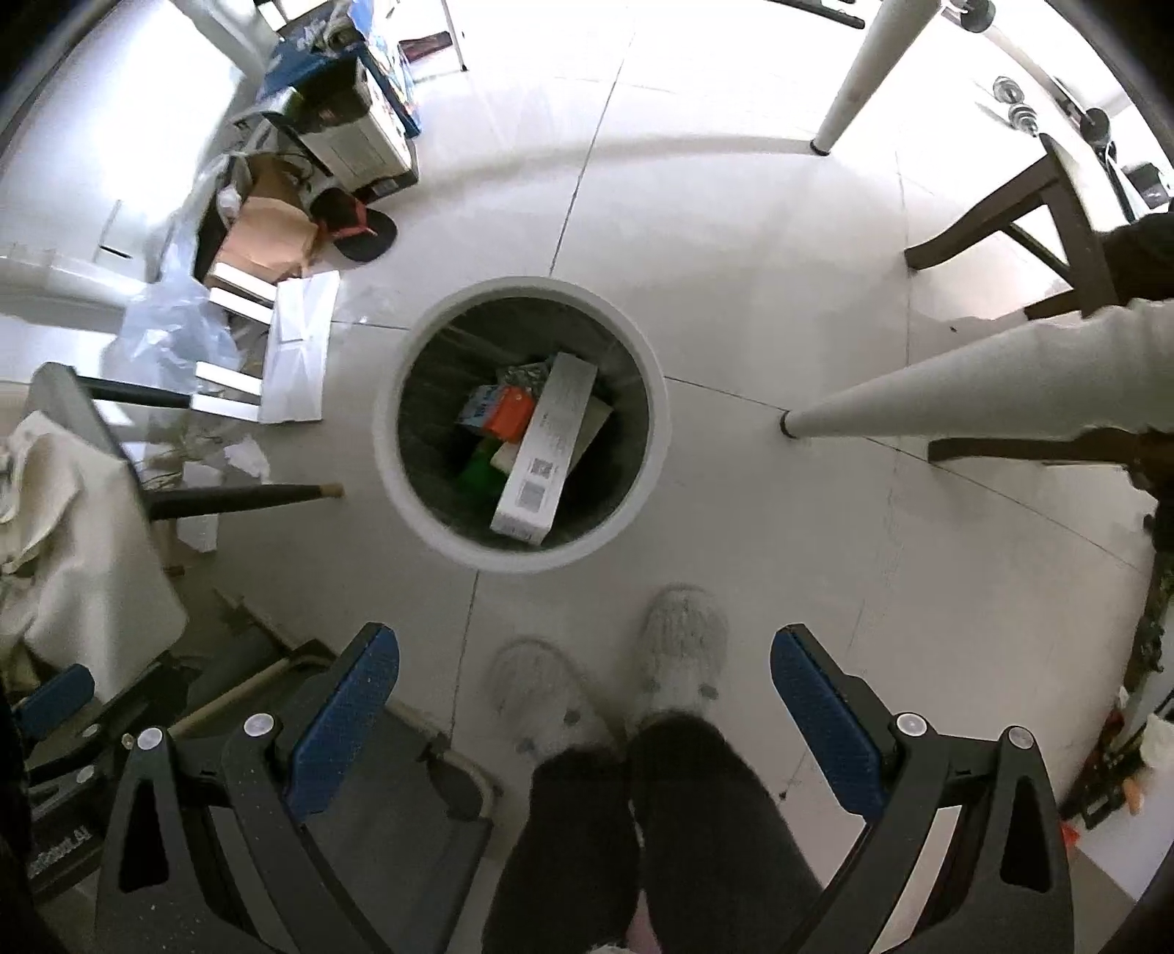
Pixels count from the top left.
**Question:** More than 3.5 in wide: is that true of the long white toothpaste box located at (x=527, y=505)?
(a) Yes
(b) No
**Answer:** (b) No

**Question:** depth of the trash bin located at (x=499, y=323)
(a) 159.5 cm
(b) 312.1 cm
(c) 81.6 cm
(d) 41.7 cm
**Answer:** (d) 41.7 cm

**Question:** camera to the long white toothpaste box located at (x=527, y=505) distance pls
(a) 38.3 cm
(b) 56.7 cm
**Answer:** (a) 38.3 cm

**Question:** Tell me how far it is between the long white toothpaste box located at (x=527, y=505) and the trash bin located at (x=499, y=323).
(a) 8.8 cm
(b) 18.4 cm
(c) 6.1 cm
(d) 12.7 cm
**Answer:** (b) 18.4 cm

